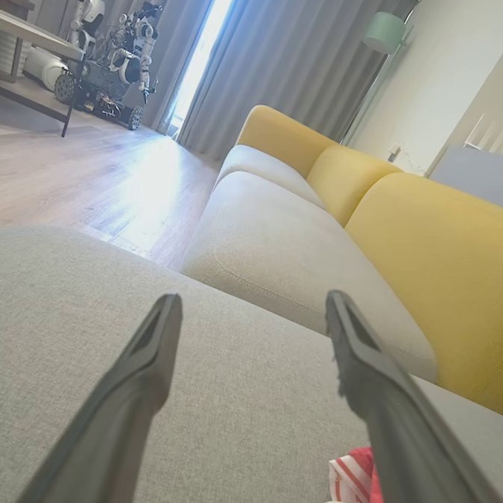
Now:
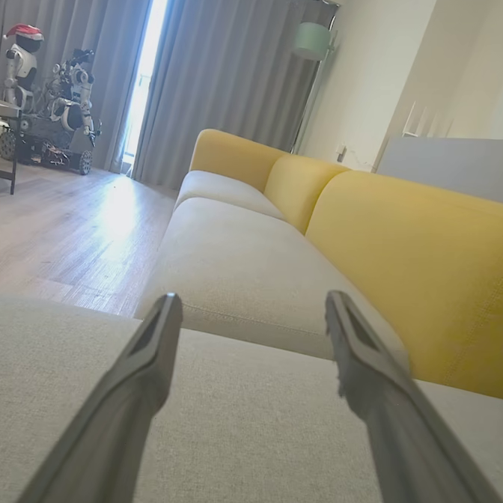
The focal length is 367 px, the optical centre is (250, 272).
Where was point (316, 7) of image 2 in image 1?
out of view
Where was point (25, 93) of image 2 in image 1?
[88, 38]
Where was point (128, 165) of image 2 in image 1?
[175, 128]
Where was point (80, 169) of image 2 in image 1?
[129, 124]
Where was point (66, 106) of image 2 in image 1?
[127, 58]
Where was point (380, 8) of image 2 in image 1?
[465, 9]
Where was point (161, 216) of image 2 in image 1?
[201, 184]
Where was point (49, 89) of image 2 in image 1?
[112, 38]
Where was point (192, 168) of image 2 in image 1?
[239, 141]
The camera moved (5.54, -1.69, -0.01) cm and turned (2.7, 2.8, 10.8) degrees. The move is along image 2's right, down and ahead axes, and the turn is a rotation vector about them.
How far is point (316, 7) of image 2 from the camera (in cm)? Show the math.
Match in image 1: out of view, so can't triangulate
Estimated depth ≈ 334.5 cm
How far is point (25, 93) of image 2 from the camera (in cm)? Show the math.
Match in image 1: (88, 38)
Lens distortion: too large to triangulate
Estimated depth ≈ 301.0 cm
